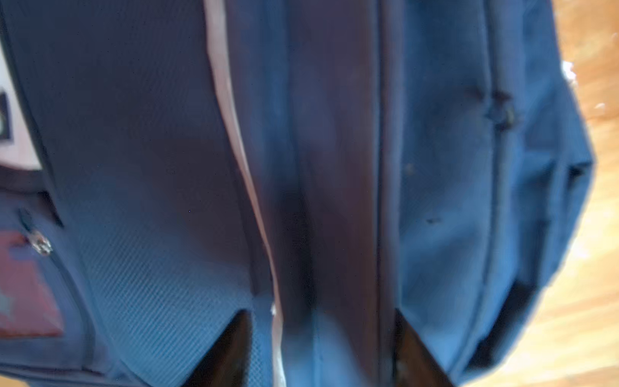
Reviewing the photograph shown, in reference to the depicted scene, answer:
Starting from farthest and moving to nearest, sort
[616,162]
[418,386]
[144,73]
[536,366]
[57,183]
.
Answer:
[536,366] > [616,162] > [57,183] > [144,73] > [418,386]

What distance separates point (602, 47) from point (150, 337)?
32.3 centimetres

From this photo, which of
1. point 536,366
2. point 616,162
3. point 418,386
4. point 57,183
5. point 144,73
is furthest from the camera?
point 536,366

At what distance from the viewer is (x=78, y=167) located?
0.13 meters

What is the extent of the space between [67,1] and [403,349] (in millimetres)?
190

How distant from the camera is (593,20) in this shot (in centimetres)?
15.2

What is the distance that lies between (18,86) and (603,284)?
385 mm

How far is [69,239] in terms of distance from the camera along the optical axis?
0.15 metres

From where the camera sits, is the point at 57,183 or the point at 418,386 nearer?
the point at 418,386

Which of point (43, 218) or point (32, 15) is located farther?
point (43, 218)

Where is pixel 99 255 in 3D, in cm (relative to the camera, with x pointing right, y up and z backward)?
(-11.3, -3.0, -14.2)

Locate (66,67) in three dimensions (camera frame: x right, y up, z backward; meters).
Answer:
(-0.114, 0.056, -0.120)

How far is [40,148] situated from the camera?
131 mm

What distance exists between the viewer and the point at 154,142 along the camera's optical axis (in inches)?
4.87

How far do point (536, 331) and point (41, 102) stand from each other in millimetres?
354

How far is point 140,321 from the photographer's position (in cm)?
14.9

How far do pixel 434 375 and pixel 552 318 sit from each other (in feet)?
0.70

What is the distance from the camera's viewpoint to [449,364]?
0.15m

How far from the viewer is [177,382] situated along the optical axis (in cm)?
15.9

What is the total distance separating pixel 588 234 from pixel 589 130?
7.1 centimetres

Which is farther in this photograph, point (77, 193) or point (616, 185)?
point (616, 185)

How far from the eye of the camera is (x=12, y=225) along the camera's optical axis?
15.6 centimetres

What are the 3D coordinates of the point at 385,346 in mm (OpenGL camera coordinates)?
(28, -52, -97)
